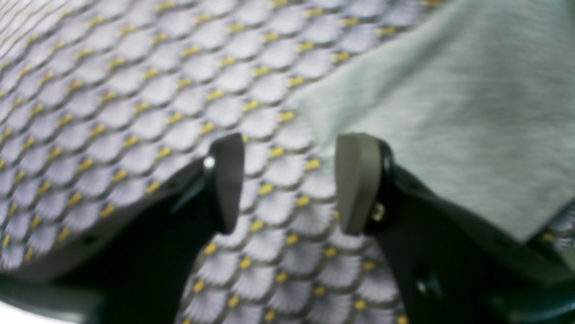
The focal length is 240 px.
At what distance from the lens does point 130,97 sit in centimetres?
17.5

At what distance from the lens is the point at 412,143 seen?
0.537 feet

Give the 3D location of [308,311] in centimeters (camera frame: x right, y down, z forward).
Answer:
(1.1, 9.7, 16.1)

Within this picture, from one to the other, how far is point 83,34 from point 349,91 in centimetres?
20.1

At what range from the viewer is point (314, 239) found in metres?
0.17

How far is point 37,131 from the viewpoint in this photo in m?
0.18

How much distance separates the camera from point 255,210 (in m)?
0.17

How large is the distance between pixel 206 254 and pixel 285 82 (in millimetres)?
131

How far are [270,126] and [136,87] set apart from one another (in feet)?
0.33

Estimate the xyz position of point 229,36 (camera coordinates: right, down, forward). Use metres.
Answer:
(-0.045, -0.092, 0.174)

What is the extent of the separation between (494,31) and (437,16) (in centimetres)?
3.9

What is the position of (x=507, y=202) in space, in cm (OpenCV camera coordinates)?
(13.8, 2.4, 15.5)

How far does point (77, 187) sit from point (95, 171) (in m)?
0.02

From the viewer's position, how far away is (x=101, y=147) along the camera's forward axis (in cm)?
17.4

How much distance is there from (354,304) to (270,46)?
18.6cm

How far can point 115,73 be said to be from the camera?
17.6 cm

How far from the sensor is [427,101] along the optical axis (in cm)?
16.6

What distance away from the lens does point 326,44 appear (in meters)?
0.17
